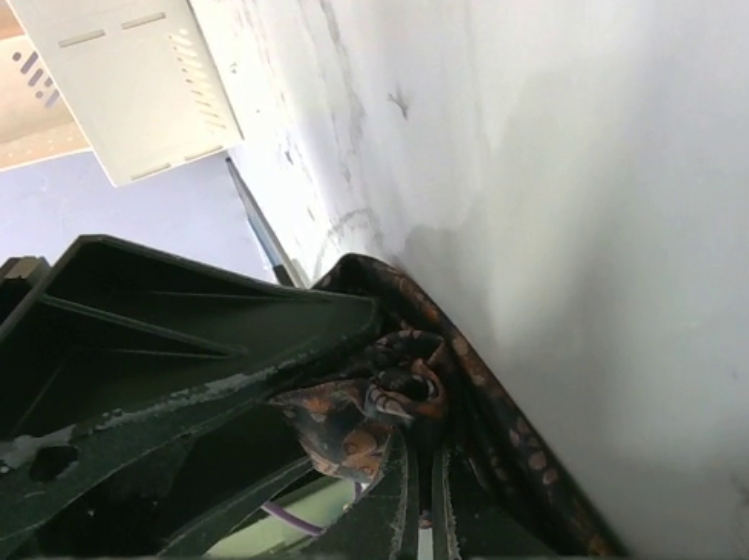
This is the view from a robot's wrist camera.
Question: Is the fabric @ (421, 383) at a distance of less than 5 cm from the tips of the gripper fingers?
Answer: yes

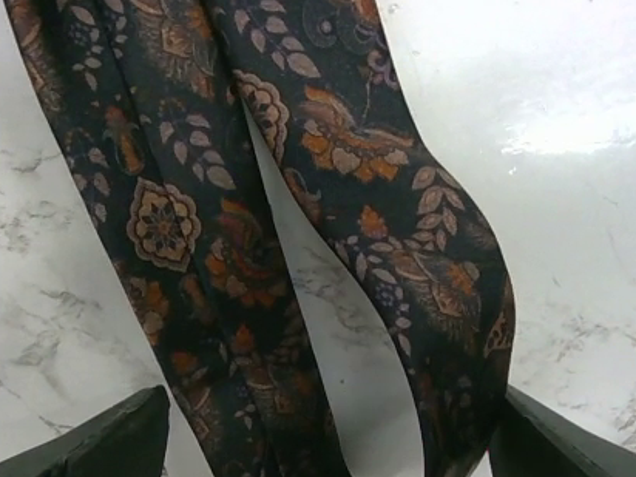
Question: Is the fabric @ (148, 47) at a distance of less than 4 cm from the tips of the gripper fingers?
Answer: no

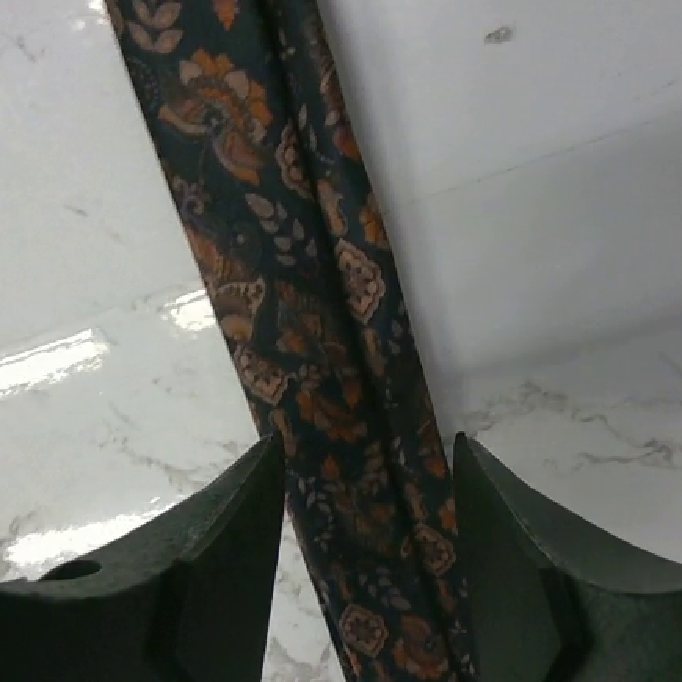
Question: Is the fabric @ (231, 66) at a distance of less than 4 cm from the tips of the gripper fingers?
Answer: no

